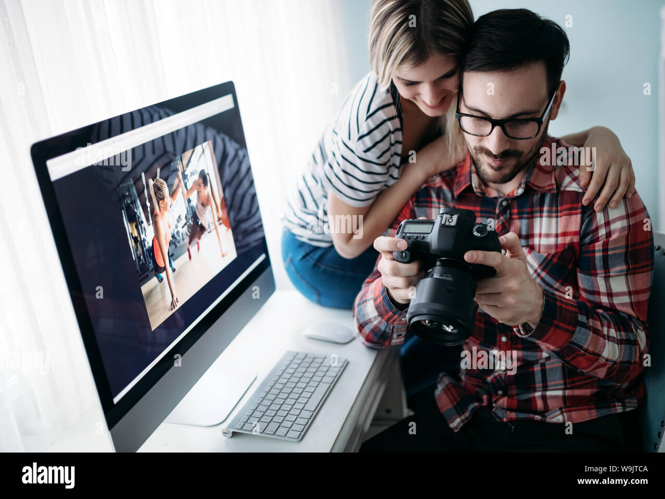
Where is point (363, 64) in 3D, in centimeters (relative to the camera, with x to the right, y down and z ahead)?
(14, -86, 246)

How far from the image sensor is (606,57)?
2264 millimetres

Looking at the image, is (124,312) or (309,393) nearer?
(124,312)

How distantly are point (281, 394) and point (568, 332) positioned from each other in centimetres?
54

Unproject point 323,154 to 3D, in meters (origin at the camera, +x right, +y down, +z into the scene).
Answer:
(-0.03, -0.26, 1.43)

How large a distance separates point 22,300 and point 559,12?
7.41 ft

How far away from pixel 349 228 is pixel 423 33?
1.59 feet

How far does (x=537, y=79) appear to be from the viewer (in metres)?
1.00

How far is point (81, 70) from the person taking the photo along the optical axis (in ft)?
3.76

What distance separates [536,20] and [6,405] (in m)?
1.28

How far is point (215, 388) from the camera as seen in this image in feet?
3.45

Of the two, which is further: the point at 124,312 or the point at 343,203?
the point at 343,203

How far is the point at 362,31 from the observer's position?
239 cm

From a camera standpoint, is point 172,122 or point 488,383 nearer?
point 172,122

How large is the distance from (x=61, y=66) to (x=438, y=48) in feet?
2.54

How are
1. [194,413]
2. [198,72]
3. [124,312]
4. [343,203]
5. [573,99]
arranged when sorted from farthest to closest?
1. [573,99]
2. [198,72]
3. [343,203]
4. [194,413]
5. [124,312]

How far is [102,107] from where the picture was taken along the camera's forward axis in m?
1.20

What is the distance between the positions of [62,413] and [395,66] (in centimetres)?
106

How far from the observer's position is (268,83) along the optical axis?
1977 millimetres

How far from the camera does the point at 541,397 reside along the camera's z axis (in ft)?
3.54

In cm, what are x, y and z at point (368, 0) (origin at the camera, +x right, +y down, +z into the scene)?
(16, -111, 236)

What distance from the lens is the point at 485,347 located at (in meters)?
1.15

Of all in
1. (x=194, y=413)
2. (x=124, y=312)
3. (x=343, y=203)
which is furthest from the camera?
(x=343, y=203)
